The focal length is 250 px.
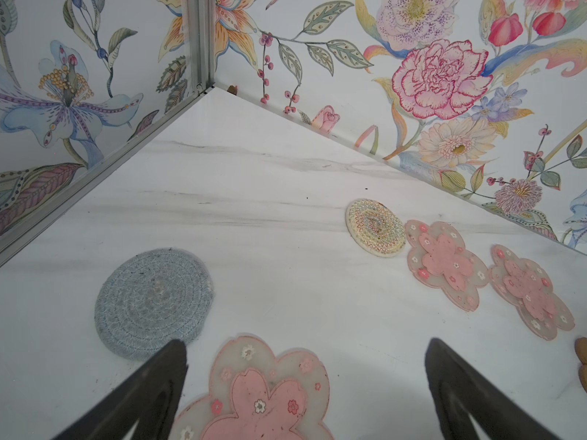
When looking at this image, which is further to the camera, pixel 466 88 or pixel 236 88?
pixel 236 88

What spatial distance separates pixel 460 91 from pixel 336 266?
38.1 cm

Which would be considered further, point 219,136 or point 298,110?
point 298,110

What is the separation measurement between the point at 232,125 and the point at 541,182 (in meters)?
0.64

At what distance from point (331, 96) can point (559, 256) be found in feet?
1.86

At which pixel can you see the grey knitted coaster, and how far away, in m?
(154, 301), 0.267 m

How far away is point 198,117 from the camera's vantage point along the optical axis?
0.45 metres

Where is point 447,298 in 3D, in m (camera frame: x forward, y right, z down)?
(0.360, 0.230, 0.109)

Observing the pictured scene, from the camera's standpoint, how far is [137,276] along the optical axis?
276 millimetres

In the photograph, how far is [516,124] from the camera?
1.431 ft

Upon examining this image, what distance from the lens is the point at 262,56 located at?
0.49 meters

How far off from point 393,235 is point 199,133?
36.1 cm

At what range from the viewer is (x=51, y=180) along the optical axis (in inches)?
13.64

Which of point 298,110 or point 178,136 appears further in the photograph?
point 298,110

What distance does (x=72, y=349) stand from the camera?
0.761 ft

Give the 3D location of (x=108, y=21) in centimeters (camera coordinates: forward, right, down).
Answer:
(33.0, -24.1, -24.3)

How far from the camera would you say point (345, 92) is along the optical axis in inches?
19.27

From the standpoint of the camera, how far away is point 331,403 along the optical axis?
0.25m
